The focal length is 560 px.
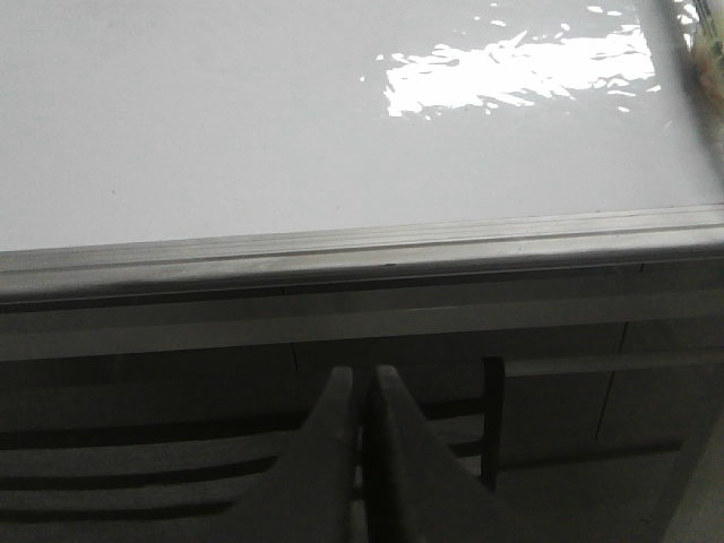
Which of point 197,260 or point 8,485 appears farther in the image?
point 8,485

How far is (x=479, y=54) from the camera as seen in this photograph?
0.259 m

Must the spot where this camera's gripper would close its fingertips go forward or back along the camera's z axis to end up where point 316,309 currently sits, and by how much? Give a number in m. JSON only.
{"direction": "forward", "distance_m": 0.137}

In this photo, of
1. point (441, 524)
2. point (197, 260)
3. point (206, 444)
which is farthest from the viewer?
point (206, 444)

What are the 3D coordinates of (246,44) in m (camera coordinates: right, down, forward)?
(-0.055, -0.096, 0.263)

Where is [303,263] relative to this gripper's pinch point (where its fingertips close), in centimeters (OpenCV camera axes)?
(-2.5, -2.7, 12.4)

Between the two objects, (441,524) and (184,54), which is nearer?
(441,524)

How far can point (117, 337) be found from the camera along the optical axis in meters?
0.261

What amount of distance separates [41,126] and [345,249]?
152mm

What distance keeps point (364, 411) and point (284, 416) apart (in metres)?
0.268

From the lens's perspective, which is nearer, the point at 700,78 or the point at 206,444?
the point at 700,78

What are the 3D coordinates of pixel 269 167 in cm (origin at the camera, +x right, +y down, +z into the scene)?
(-4.2, -3.7, 25.2)

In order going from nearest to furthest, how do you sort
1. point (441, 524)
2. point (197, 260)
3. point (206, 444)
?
point (441, 524), point (197, 260), point (206, 444)

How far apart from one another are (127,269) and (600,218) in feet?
0.673

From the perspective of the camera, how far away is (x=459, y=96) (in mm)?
256

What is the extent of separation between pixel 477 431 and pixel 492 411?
2.0 centimetres

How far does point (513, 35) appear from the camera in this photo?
0.855 feet

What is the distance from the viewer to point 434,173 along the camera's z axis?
0.818 ft

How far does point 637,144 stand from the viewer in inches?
9.77

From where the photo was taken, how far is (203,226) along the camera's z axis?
24.8cm

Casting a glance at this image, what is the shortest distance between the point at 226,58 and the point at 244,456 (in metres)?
0.254

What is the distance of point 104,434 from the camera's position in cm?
35.8

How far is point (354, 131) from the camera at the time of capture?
0.254m

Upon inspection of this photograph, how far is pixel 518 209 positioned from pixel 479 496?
0.189 metres

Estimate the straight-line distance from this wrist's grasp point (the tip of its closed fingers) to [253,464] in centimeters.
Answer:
29.6

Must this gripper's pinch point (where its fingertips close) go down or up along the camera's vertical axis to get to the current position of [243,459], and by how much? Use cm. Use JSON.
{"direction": "down", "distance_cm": 10.8}

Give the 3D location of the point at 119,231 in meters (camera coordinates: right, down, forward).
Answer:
(-0.108, -0.008, 0.249)
